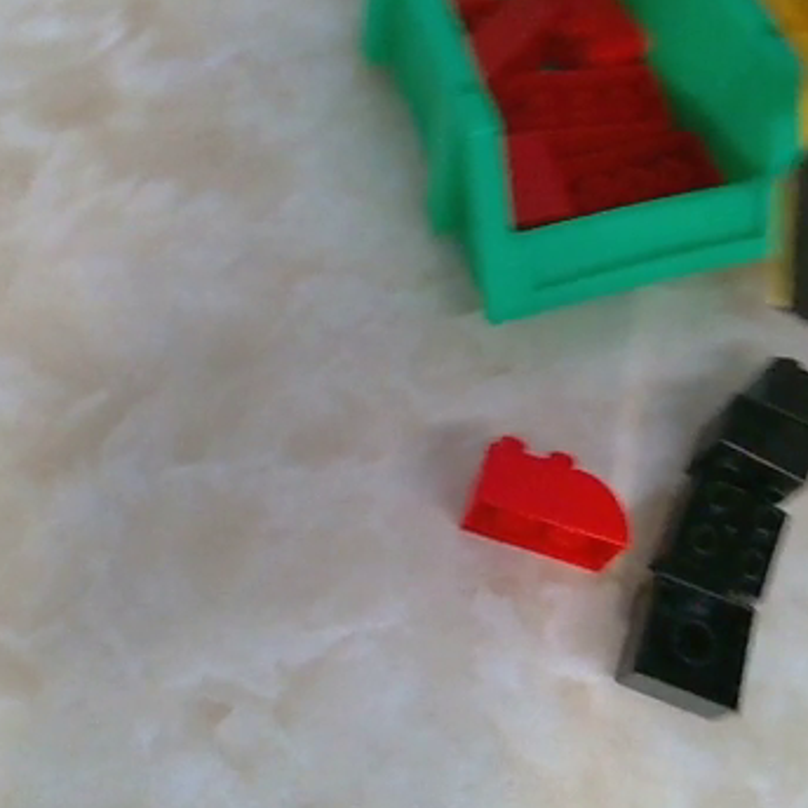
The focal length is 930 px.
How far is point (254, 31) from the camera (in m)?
0.399
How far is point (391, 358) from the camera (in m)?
0.328
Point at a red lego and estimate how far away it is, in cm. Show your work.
Pixel: (546, 506)
Edges: (478, 480), (628, 528)
Apparent span = √((628 - 478)² + (528 - 480)²) = 157 px
Real span ≈ 4.6 cm
Depth = focal length · real span / apparent span = 930 · 4.6 / 157 = 27.2 cm
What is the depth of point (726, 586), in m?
0.279
